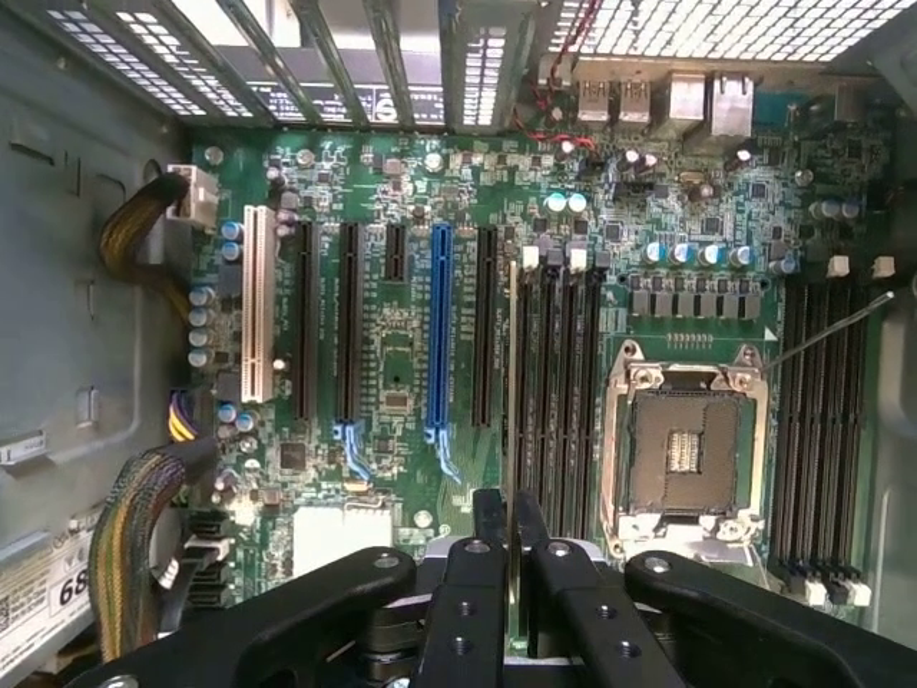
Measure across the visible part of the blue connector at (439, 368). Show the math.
Real size ≈ 10.7 cm
Endpoints: (435, 226), (443, 472)
Size in pixels = √((443 − 435)² + (472 − 226)²) = 246 px
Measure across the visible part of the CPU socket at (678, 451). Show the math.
Real size ≈ 7.6 cm
Endpoints: (603, 448), (764, 455)
Size in pixels = √((764 − 603)² + (455 − 448)²) = 161 px
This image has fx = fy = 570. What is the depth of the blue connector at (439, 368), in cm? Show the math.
Depth = focal length × real size ÷ size in pixels = 570 × 10.7 ÷ 246 = 24.8 cm
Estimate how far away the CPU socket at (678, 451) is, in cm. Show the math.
Depth = focal length × real size ÷ size in pixels = 570 × 7.6 ÷ 161 = 26.9 cm
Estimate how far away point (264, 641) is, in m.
0.080
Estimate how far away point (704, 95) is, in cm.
22.8
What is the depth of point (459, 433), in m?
0.260
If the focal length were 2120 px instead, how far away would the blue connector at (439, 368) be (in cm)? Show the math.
Depth = focal length × real size ÷ size in pixels = 2120 × 10.7 ÷ 246 = 92.2 cm
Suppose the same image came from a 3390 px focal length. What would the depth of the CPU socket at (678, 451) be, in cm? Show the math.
Depth = focal length × real size ÷ size in pixels = 3390 × 7.6 ÷ 161 = 160.0 cm
